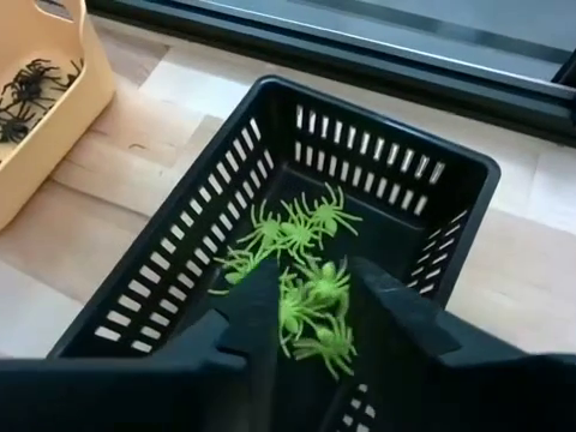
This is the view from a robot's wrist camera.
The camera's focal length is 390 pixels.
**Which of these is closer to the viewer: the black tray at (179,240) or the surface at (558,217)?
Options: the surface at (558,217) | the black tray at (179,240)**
the black tray at (179,240)

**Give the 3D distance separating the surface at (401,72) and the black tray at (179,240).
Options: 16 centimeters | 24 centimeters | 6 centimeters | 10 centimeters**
16 centimeters

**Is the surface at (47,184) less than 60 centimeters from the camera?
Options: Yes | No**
Yes

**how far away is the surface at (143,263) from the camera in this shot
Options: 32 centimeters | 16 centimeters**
16 centimeters

